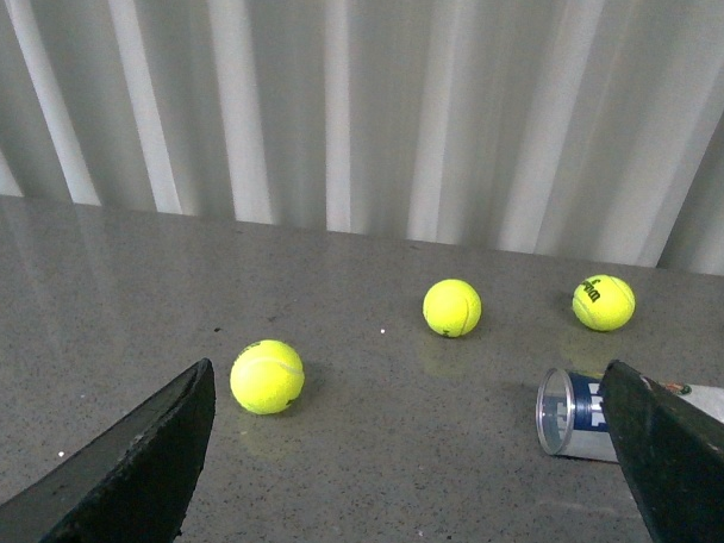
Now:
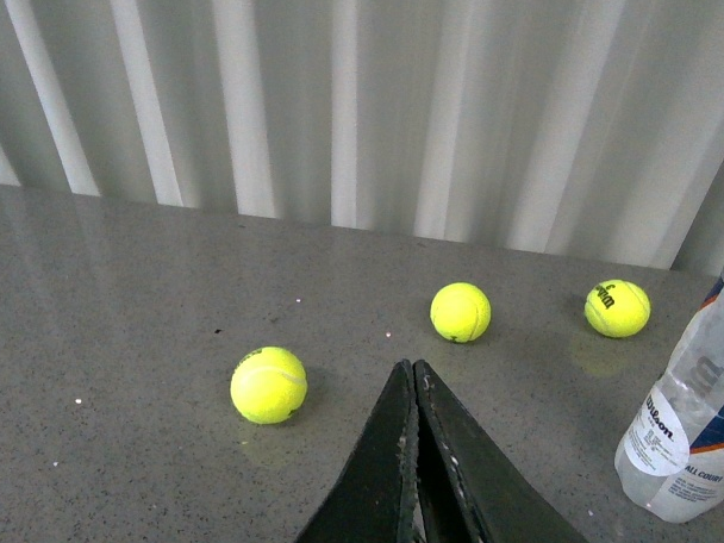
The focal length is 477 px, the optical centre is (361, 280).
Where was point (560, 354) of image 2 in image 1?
[549, 347]
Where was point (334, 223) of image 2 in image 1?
[329, 227]
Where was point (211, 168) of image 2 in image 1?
[209, 176]
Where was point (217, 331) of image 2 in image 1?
[216, 330]
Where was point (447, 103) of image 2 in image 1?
[436, 109]
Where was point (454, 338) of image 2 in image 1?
[446, 333]
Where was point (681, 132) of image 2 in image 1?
[661, 134]
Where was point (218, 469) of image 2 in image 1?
[219, 457]
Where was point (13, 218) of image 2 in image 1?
[16, 227]
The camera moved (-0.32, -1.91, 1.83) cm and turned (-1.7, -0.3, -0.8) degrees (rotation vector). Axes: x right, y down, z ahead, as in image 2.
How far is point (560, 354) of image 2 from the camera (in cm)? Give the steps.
Match in image 1: (549, 347)
Lens distortion: small
With the camera's turn undone = (549, 347) rotated by (1.7, 0.3, 0.8) degrees = (550, 335)
Shift in y = 335 - 354 = -19 px
Pixels from centre = 335 - 280 = 55 px
Depth = (focal length · move down - pixels from centre · move ahead) / shift = (477 · (-1.91) - 55 · 1.83) / (-19) = (-911.07 - 100.65) / (-19) = -1011.72 / (-19) = 53.2 cm
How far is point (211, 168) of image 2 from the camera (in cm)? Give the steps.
Match in image 1: (209, 176)
Lens distortion: small
With the camera's turn undone = (209, 176) rotated by (1.7, 0.3, 0.8) degrees = (212, 159)
Shift in y = 159 - 168 = -9 px, too small to triangulate
Estimated depth ≈ 76.8 cm
